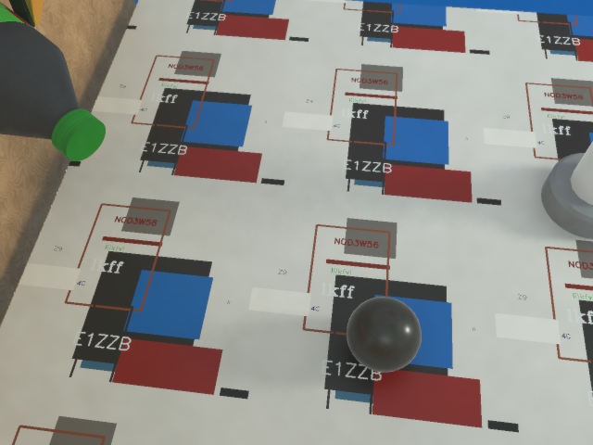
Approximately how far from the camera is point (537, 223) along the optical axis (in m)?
0.616

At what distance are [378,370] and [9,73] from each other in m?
0.363

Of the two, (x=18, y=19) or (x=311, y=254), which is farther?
(x=311, y=254)

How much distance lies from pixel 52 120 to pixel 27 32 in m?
0.057

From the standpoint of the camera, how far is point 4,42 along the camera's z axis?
13.28 inches

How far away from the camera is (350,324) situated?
51.0cm

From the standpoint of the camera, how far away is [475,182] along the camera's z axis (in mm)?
647

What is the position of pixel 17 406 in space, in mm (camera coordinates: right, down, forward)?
(-254, 167, 522)

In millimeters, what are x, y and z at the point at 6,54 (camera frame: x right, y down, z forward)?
(-169, -98, 335)

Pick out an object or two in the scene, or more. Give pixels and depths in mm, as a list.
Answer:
- ball (384, 334): 485 mm

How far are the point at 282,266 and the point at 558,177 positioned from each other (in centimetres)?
30.5

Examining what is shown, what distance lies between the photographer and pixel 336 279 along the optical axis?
58.5cm

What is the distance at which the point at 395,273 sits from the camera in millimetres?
587

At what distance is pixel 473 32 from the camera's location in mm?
780

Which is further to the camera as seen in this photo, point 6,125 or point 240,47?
point 240,47

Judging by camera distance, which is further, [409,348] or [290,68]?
[290,68]

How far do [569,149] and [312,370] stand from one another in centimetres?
39.8

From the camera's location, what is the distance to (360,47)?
768mm
